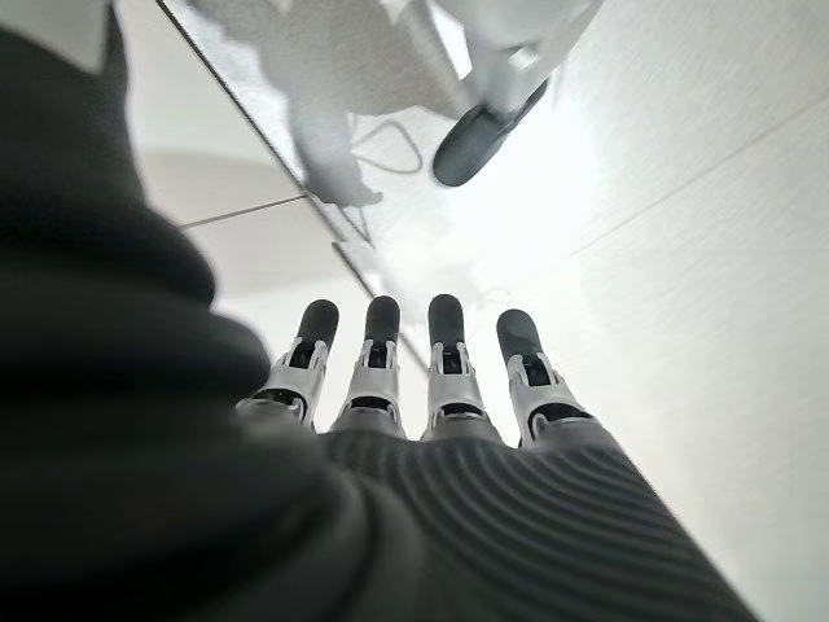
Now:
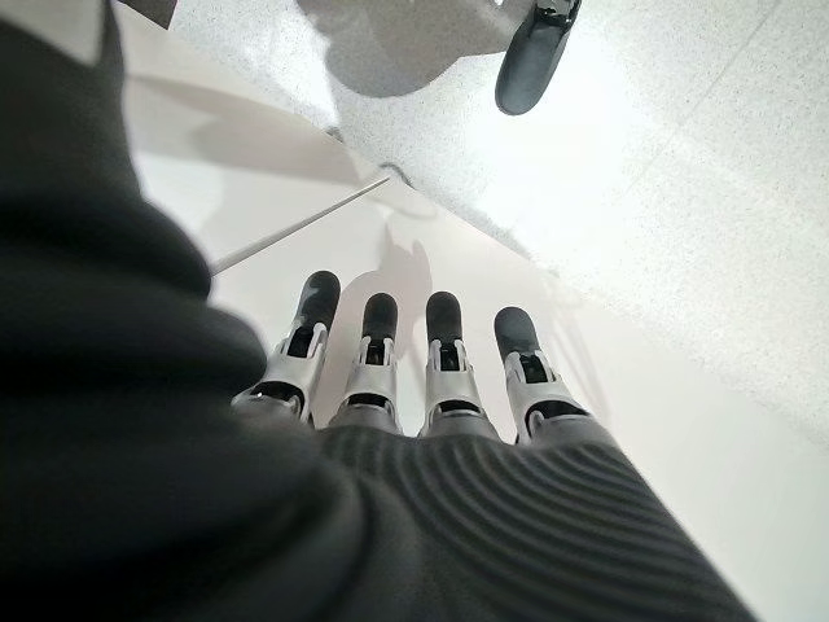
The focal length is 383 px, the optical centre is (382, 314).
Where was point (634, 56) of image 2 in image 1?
[554, 181]
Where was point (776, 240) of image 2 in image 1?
[610, 380]
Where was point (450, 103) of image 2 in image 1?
[389, 146]
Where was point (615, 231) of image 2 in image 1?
[490, 322]
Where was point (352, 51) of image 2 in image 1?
[316, 53]
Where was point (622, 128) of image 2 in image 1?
[524, 238]
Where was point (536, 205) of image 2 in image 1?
[434, 272]
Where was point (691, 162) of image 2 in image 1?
[567, 290]
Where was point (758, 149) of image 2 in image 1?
[622, 302]
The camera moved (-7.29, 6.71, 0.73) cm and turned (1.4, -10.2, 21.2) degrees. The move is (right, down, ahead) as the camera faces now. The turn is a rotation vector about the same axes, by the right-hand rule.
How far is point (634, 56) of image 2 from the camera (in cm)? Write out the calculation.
Match in image 1: (554, 181)
Lens distortion: small
Without the rotation = (554, 181) rotated by (-1.4, 10.2, -21.2) degrees = (574, 110)
Parallax in x = 574 - 634 = -60 px
Pixels from centre = 574 - 382 = 192 px
Depth = (focal length · move right - pixels from centre · move ahead) / parallax = (383 · (-7.29) - 192 · 0.73) / (-60) = (-2792.07 - 140.16) / (-60) = -2932.23 / (-60) = 48.9 cm
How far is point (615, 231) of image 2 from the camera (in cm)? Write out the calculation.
Match in image 1: (490, 322)
Lens distortion: small
Without the rotation = (490, 322) rotated by (-1.4, 10.2, -21.2) degrees = (564, 277)
Parallax in x = 564 - 615 = -51 px
Pixels from centre = 564 - 382 = 182 px
Depth = (focal length · move right - pixels from centre · move ahead) / parallax = (383 · (-7.29) - 182 · 0.73) / (-51) = (-2792.07 - 132.86) / (-51) = -2924.93 / (-51) = 57.4 cm
